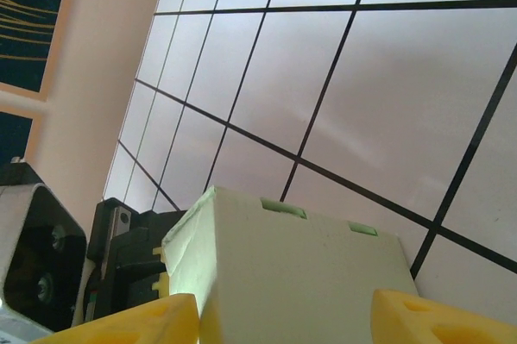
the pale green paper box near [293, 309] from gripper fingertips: 0.9 cm
